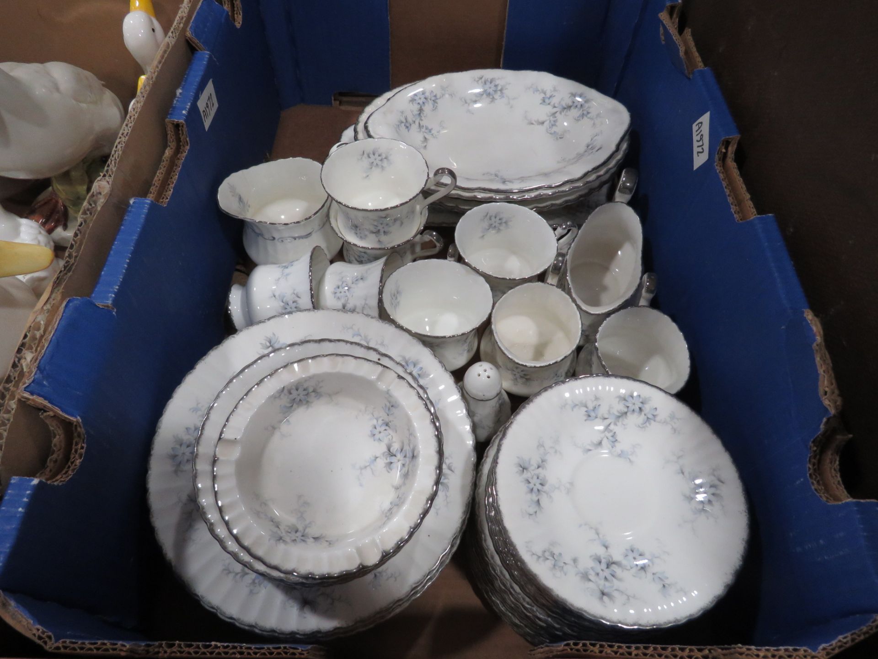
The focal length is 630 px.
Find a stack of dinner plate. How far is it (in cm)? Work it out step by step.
Pixel: (311, 472)
Opposite edges: (203, 602), (421, 343)
Size in the image = √((421 − 203)² + (602 − 343)²) = 339 px
True size ≈ 26.8 cm
Depth = focal length × true size ÷ size in the image = 630 × 26.8 ÷ 339 = 49.8 cm
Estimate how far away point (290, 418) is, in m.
0.502
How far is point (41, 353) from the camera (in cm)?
47.4
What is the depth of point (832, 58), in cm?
54.9
